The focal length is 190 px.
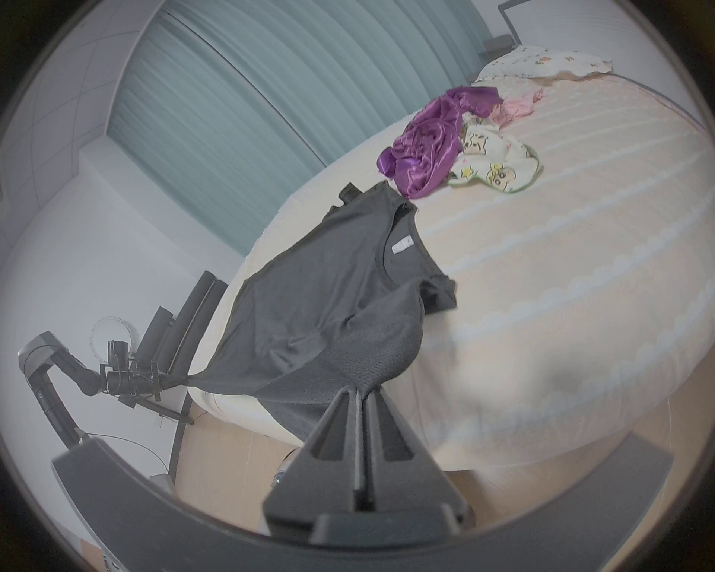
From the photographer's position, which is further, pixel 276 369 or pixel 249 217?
pixel 249 217

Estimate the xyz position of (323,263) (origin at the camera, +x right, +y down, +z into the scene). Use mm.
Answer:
(-63, -44, 364)

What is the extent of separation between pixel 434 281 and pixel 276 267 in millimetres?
464

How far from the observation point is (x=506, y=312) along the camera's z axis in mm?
139

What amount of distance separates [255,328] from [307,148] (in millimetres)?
1596

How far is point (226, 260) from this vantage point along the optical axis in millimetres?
2225

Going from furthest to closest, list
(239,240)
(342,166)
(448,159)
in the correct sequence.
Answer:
(239,240) → (342,166) → (448,159)

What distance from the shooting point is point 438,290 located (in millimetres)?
176

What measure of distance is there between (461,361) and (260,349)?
1.032 ft

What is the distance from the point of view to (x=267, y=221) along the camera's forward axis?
1.98m

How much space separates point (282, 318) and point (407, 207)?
11.43 inches

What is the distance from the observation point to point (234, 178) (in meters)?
1.59

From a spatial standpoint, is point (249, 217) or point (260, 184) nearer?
point (260, 184)

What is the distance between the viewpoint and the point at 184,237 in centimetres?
179.5

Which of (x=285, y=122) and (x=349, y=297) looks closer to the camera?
(x=349, y=297)

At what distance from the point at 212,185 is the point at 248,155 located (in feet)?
2.01

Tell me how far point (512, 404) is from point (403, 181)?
1.207ft

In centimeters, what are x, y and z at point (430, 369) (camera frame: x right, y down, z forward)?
(6.4, 7.2, 15.3)

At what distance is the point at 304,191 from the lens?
3.652 ft

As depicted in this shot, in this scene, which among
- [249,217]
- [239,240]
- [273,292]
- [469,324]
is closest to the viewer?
[469,324]

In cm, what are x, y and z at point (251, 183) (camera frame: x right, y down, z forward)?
(-104.4, -102.2, 163.5)

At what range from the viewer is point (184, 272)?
176.5 cm

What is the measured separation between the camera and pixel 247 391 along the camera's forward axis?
0.864 feet
